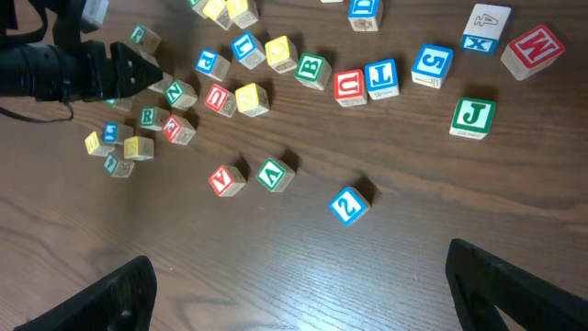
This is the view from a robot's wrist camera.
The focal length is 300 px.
required jaw opening for the yellow block at x=277, y=46 (cm): 2.9
closer one (the yellow block at x=277, y=46, the green-lettered block at x=474, y=109): green-lettered block
true distance the green-lettered block at x=474, y=109 to the yellow block at x=277, y=46 (cm): 22.6
